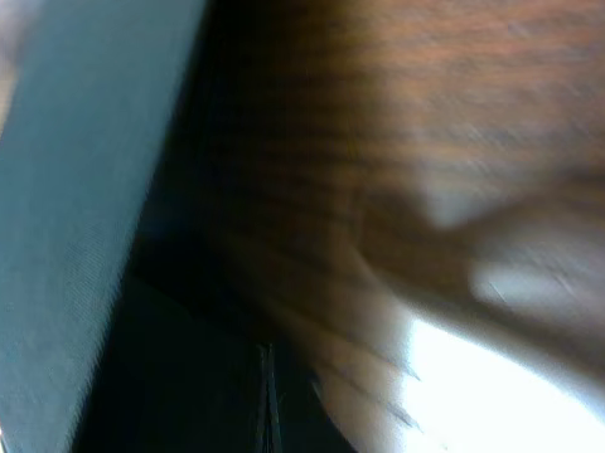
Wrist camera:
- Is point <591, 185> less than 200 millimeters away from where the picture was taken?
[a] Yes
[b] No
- a
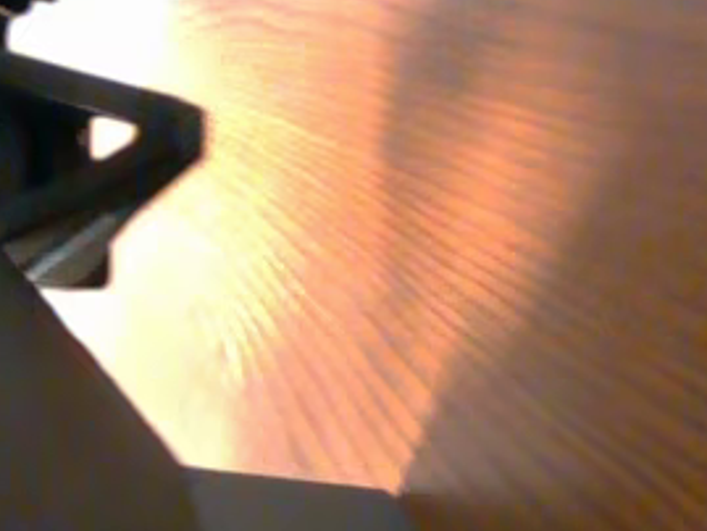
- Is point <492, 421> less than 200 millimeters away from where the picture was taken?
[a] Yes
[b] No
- b
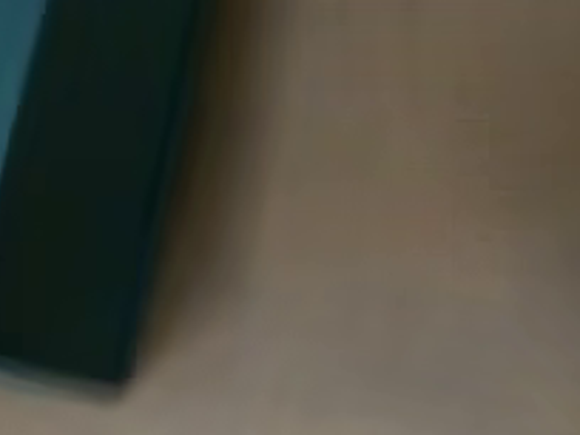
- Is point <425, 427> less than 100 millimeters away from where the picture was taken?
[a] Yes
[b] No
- b
